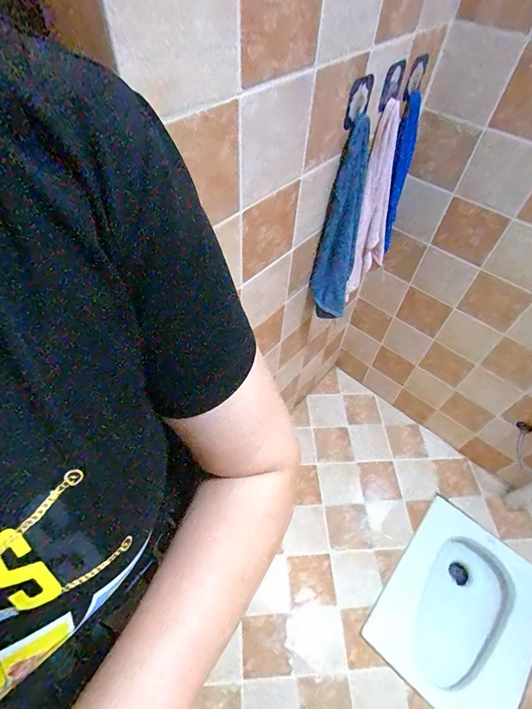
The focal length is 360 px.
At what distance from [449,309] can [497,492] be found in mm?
756

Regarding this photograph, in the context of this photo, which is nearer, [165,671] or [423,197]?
[165,671]

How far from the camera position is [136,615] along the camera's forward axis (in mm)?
215

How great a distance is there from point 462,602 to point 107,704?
60.00 inches

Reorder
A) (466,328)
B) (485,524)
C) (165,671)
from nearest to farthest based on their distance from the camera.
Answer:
(165,671) < (466,328) < (485,524)

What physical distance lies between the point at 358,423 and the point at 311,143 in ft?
3.81

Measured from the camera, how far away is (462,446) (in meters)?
1.43

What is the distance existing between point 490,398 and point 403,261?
0.54 m

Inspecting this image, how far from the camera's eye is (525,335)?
3.347 ft

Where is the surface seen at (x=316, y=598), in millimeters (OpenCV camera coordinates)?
(162, 785, 1164)

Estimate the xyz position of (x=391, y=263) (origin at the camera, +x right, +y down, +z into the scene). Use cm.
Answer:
(42.6, -30.7, 122.4)

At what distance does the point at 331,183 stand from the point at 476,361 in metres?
0.81

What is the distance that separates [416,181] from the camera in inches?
40.90

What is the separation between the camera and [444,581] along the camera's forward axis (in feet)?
4.47

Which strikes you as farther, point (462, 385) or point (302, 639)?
point (462, 385)

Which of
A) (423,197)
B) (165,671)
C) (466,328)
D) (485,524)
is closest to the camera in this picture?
(165,671)

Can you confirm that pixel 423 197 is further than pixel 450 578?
No

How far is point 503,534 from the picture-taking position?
4.202 feet

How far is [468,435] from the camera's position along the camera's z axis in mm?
1368

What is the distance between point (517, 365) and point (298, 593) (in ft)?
3.20

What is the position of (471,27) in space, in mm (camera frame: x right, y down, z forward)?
(401, -639, 704)

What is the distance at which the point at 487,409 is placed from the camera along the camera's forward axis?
1.22 m

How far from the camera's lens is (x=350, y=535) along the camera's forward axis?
4.221 ft
